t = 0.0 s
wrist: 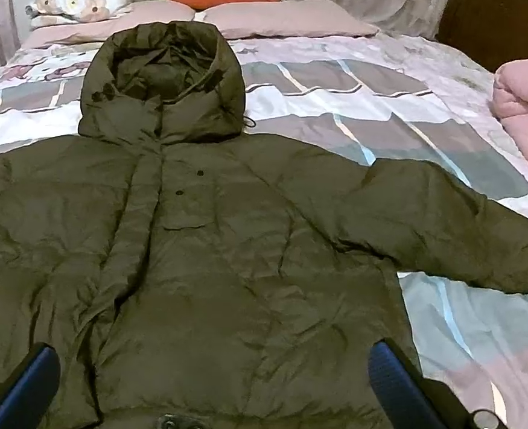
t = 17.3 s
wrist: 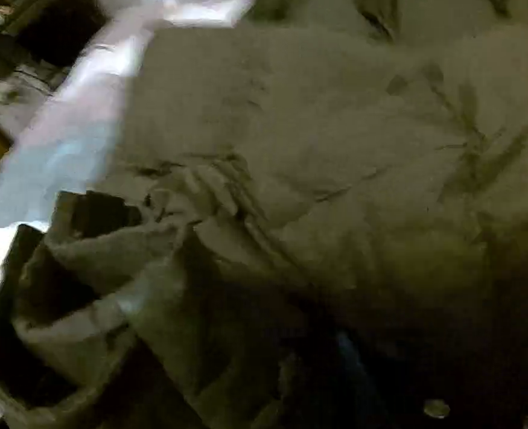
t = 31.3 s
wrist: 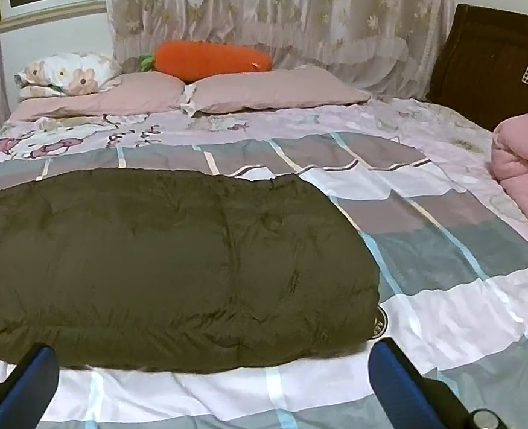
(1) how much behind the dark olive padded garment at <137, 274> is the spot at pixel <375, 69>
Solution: 130.7 cm
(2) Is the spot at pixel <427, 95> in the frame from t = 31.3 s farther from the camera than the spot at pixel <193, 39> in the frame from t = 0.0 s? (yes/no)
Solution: yes
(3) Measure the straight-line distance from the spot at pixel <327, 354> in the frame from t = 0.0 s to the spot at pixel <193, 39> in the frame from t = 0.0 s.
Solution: 63.3 cm
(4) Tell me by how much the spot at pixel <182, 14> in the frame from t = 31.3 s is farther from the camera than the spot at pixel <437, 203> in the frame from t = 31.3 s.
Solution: 67.9 cm
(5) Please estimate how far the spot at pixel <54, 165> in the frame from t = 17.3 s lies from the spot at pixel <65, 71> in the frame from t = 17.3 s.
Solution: 155.5 cm
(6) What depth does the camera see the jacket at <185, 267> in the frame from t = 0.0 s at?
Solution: 40.4 cm
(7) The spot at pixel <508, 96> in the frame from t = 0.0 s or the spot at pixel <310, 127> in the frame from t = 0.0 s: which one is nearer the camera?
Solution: the spot at pixel <310, 127> in the frame from t = 0.0 s
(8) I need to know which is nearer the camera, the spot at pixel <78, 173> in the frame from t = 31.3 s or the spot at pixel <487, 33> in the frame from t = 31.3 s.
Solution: the spot at pixel <78, 173> in the frame from t = 31.3 s
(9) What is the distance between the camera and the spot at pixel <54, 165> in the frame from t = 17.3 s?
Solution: 41.1 cm
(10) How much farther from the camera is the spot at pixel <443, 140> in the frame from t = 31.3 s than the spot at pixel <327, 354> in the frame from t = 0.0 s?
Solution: 86.1 cm
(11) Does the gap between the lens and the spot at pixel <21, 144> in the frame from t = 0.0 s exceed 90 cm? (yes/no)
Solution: no
